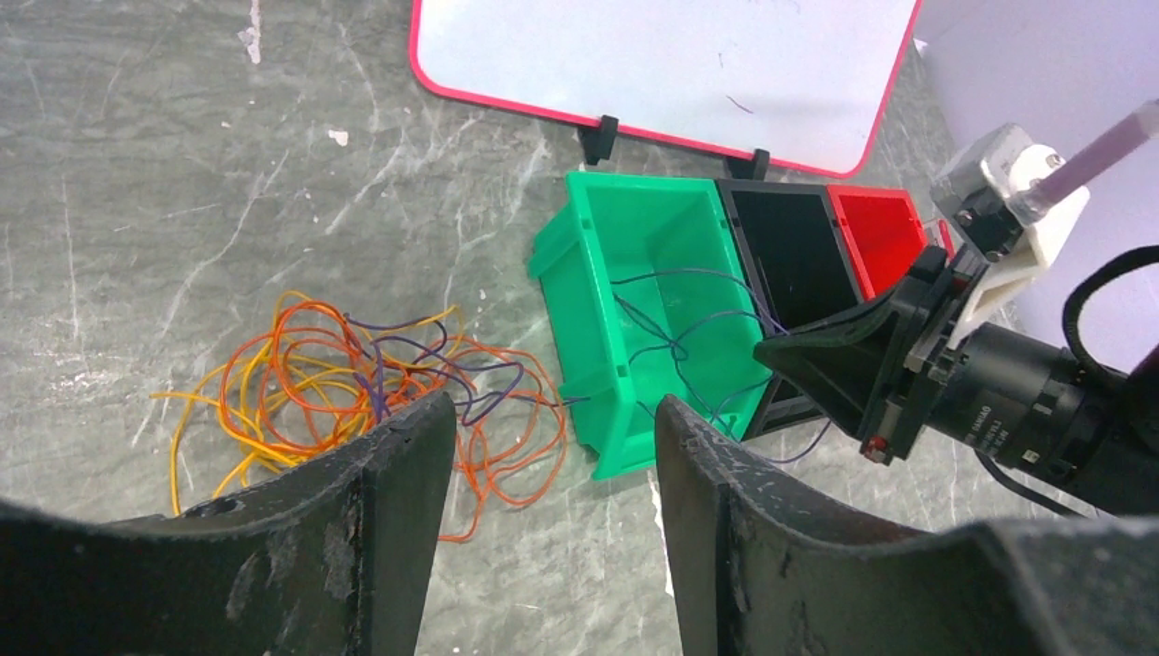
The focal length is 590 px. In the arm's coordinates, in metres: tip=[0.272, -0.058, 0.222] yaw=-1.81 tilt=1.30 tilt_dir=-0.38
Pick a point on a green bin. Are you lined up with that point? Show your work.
Green bin: pixel (637, 226)
Going straight down, the gripper lands at: (391, 489)
Offset right in the picture ≈ 0.145 m
Offset up in the picture ≈ 0.193 m
Picture right, in the arm's axes = (cos(yaw), sin(yaw)) = (cos(-1.81), sin(-1.81)) = (-0.237, -0.972)
Picture up, in the arm's axes = (-sin(yaw), cos(yaw)) = (0.972, -0.237)
Move = offset right × picture right + offset up × picture up = 0.145 × (-0.237, -0.972) + 0.193 × (0.972, -0.237) = (0.153, -0.187) m
New position = tip + move = (0.272, -0.058) + (0.153, -0.187) = (0.425, -0.245) m
Distance to move = √(0.153² + (-0.187)²) = 0.242 m
Lined up (within 0.02 m)? 0.242 ≥ 0.02, so no
